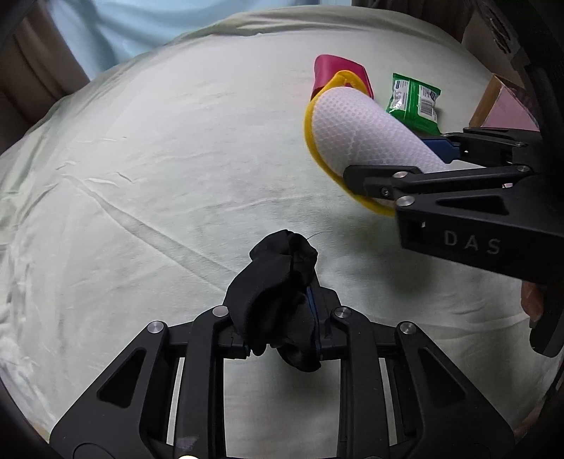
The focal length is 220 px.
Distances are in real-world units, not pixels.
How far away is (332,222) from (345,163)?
0.053 meters

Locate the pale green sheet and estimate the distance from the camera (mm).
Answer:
[140, 159], 206 mm

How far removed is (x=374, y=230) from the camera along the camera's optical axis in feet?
0.500

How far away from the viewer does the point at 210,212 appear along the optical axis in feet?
0.552

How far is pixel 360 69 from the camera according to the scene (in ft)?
0.670

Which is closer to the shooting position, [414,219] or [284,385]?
[414,219]

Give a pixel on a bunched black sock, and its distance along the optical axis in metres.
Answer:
(278, 282), 0.086 metres

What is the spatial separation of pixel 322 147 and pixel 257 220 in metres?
0.073

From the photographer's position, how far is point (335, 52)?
31.3 cm

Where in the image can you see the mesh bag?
(366, 134)

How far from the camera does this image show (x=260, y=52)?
321 mm

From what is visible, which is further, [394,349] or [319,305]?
[319,305]

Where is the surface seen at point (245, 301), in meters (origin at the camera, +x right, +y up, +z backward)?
(-0.013, -0.031, -0.079)

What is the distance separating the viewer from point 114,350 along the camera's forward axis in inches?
4.64

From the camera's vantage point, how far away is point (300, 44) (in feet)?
1.102

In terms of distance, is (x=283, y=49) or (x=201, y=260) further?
(x=283, y=49)

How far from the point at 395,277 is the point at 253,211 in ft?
0.384

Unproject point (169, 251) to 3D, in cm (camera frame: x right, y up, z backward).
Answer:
(-8.7, -2.4, -15.5)

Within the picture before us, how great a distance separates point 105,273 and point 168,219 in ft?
0.282

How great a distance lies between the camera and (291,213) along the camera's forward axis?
0.164 meters
